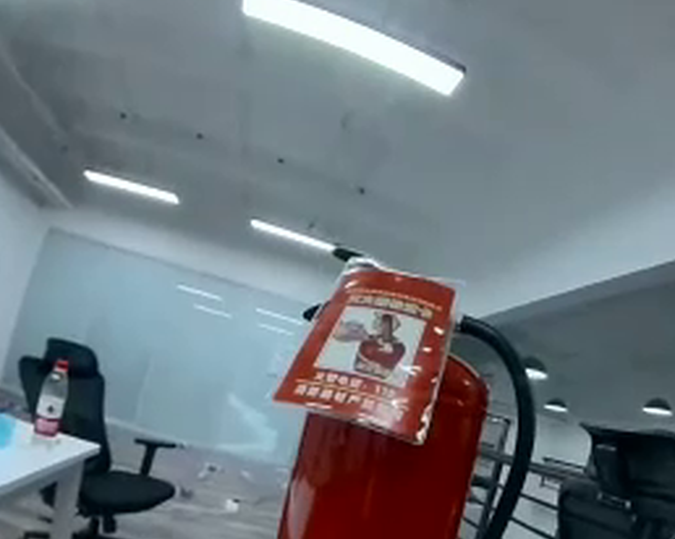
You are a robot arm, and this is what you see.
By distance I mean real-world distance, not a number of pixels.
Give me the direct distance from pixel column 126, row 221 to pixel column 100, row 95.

I get 5.9 feet.

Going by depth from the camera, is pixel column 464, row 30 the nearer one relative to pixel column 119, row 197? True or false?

true

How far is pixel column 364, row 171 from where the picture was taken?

It's about 15.8 feet away.

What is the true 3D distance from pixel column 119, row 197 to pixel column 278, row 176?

The distance is about 8.1 feet.

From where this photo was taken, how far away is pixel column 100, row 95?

Approximately 15.1 feet.

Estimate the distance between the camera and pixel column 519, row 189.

I'd say 11.7 feet.

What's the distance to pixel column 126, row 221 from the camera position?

18.8 feet or so.

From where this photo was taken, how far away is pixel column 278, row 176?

Estimated at 17.8 feet.

